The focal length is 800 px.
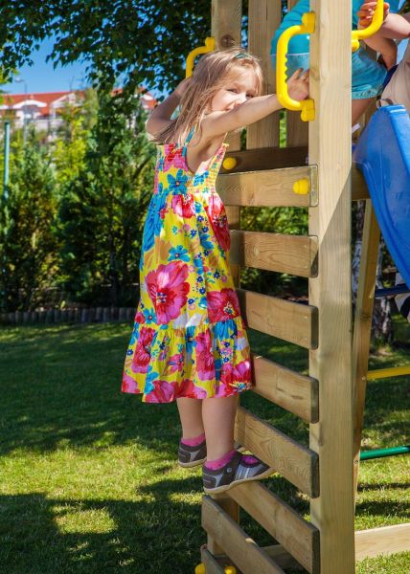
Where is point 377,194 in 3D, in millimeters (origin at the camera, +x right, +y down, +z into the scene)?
(465, -249, 2148)

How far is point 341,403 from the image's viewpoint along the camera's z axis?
7.09 feet

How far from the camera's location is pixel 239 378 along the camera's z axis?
254 cm

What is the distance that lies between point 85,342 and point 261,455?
6.62 m

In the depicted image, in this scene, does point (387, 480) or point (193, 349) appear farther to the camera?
point (387, 480)

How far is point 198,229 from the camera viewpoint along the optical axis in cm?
254

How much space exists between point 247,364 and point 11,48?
17.7ft

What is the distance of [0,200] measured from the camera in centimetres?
1061

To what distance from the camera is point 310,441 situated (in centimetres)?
221

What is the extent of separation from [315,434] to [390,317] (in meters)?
5.58

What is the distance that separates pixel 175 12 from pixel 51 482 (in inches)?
160

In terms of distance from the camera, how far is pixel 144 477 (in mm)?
4195

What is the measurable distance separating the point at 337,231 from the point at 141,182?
8.42m

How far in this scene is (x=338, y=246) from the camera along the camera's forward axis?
2121mm

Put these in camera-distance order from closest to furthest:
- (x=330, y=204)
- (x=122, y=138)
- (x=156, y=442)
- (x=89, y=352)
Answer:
1. (x=330, y=204)
2. (x=156, y=442)
3. (x=89, y=352)
4. (x=122, y=138)

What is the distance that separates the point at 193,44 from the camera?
21.8 feet

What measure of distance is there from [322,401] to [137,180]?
333 inches

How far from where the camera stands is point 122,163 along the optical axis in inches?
403

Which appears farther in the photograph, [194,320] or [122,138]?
[122,138]

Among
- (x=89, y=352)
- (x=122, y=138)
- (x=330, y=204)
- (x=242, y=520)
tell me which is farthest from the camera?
(x=122, y=138)

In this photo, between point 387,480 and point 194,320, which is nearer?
point 194,320

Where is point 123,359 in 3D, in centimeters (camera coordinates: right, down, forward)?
(-80, 71, 782)

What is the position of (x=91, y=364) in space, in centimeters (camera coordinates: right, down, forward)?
(-108, 74, 762)
